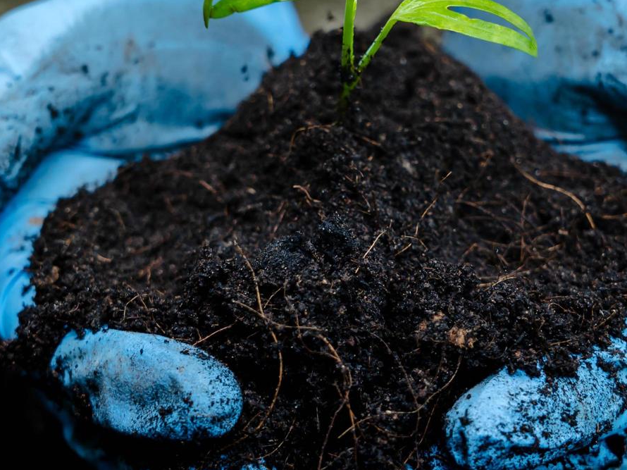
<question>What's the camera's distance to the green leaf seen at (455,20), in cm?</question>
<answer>It's 21.9 cm away.</answer>
